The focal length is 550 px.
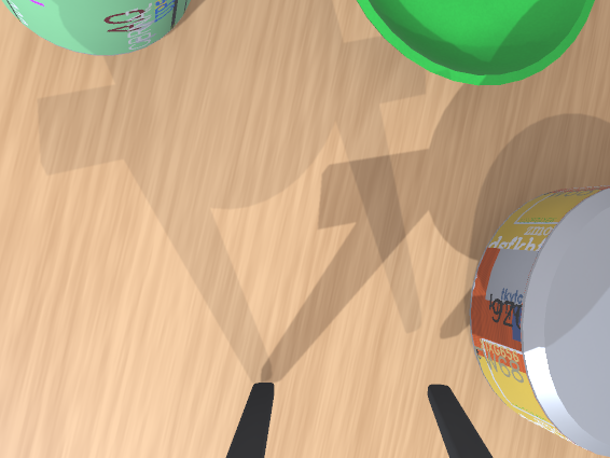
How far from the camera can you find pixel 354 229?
17.3 centimetres

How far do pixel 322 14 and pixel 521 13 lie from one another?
0.223ft

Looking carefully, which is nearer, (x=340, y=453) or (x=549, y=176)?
(x=340, y=453)

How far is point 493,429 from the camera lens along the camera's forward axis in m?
0.189

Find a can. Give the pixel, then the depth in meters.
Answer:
(577, 316), 0.155 meters

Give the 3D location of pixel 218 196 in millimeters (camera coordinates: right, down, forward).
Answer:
(-25, -10, 161)

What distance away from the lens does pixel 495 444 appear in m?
0.189

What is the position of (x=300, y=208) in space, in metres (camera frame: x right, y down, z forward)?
(-0.001, -0.006, 0.168)

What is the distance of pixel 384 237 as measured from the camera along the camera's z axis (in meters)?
0.176

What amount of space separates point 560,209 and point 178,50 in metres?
0.123

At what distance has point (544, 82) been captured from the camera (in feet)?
0.633

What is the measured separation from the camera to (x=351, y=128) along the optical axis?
17.3 cm

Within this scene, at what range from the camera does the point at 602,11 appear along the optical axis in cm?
20.0

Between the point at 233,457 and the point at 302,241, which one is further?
the point at 302,241

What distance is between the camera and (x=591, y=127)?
0.199m

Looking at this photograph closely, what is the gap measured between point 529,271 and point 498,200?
38 millimetres

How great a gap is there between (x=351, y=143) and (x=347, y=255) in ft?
0.116
